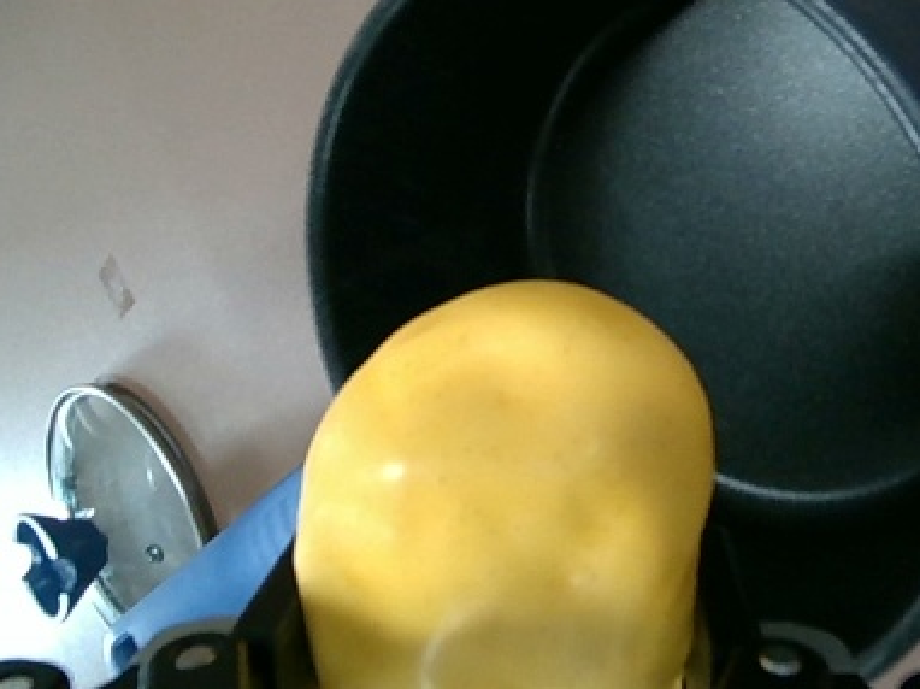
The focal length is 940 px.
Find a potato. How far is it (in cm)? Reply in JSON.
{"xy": [509, 538], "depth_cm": 12.0}
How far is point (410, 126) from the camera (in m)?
0.25
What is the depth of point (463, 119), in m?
0.26
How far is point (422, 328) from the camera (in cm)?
13.9
